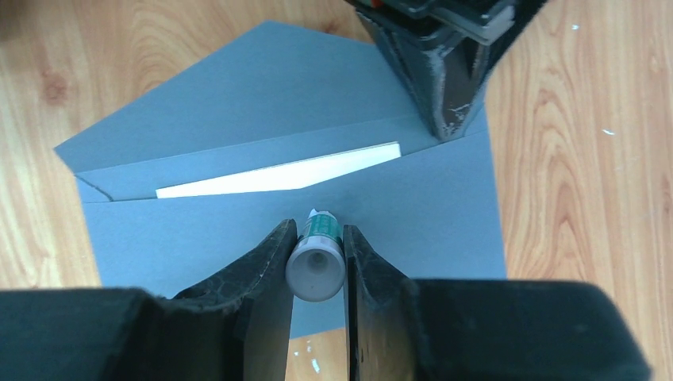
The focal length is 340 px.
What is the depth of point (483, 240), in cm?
19.7
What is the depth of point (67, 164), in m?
0.170
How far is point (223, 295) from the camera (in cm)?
7.4
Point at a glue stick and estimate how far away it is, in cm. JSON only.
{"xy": [316, 266], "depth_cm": 11.3}
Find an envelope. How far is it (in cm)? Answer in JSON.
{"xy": [295, 97], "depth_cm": 18.0}
